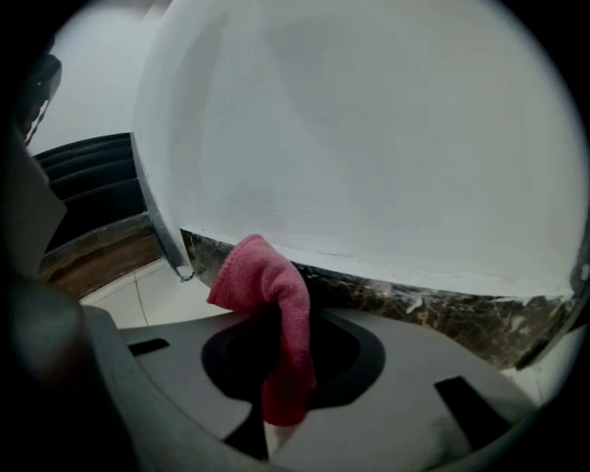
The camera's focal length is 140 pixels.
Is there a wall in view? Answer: Yes, there is a wall in view.
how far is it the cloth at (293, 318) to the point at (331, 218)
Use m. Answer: roughly 0.081 m
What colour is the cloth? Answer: The cloth is pinkish red.
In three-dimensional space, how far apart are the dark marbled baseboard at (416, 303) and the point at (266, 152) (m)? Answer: roughly 0.172 m
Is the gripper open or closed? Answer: The gripper is closed on a piece of fabric.
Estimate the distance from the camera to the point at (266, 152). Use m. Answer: roughly 0.116 m
